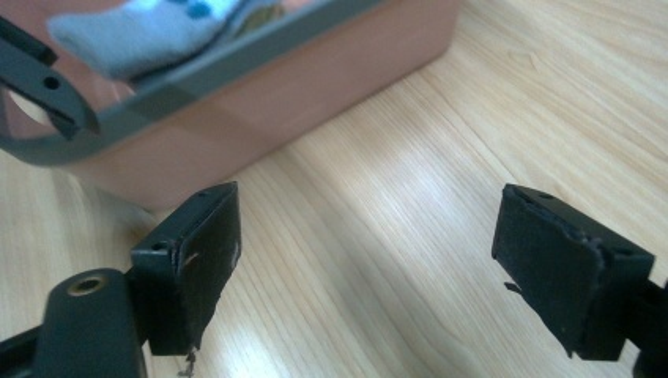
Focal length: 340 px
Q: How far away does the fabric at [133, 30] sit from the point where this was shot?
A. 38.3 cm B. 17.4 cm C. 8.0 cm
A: B
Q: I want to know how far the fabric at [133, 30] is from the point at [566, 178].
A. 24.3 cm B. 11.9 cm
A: A
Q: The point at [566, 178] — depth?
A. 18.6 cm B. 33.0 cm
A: A
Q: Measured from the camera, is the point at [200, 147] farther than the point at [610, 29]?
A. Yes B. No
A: B
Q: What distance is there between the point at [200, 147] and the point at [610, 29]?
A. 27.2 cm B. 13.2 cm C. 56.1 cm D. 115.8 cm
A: A
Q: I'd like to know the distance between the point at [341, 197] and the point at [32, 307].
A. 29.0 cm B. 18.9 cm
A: B
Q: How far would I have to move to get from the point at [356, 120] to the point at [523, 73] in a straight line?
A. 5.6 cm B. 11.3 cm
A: B
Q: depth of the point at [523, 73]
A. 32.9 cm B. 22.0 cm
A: B
